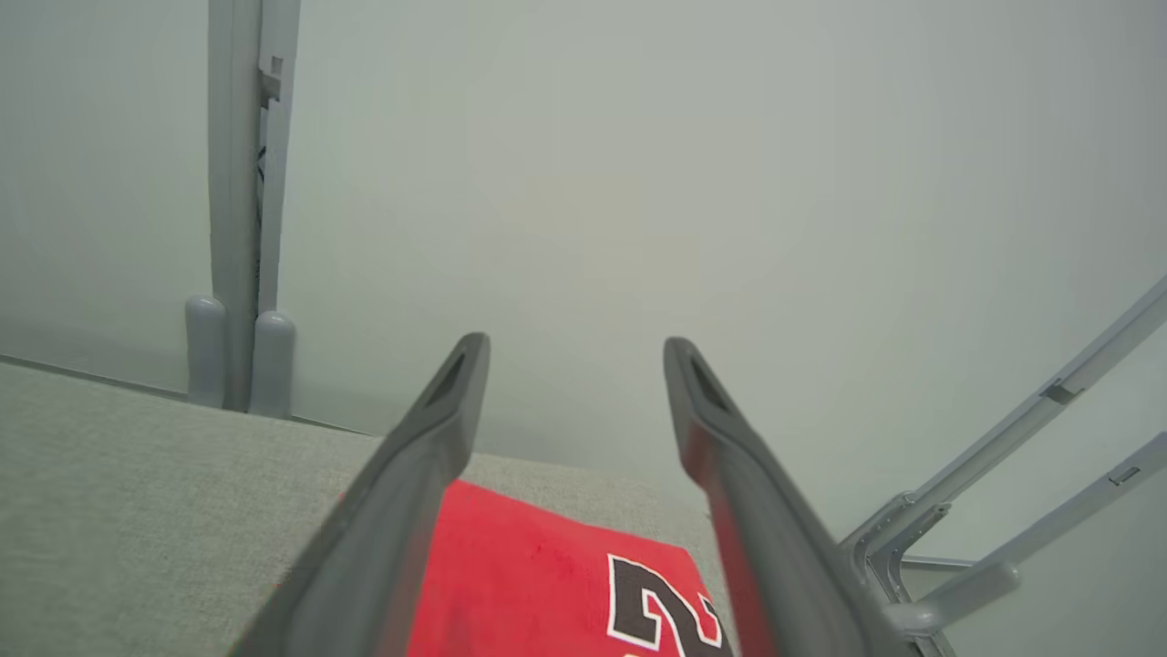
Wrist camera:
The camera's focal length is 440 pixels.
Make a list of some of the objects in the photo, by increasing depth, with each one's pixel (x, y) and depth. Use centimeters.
- red jersey: [504, 577]; 20.8 cm
- gray metal frame: [275, 60]; 35.1 cm
- gray metal frame: [233, 84]; 35.6 cm
- gray metal frame: [875, 550]; 78.6 cm

